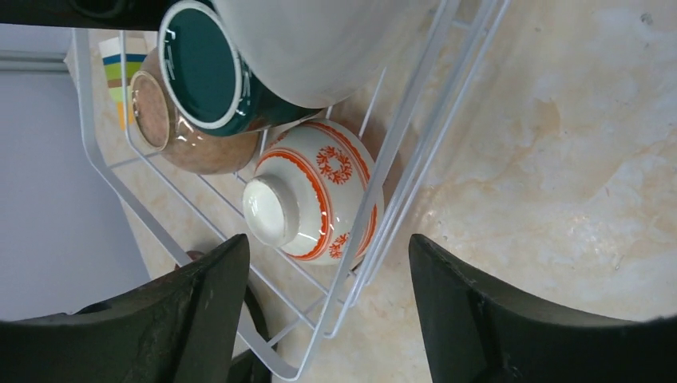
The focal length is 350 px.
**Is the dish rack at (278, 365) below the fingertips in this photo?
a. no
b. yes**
b

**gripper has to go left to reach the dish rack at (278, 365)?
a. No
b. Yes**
b

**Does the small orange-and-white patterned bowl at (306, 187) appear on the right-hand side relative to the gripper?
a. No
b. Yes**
a

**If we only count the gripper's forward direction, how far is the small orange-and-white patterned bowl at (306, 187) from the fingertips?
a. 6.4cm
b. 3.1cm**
a

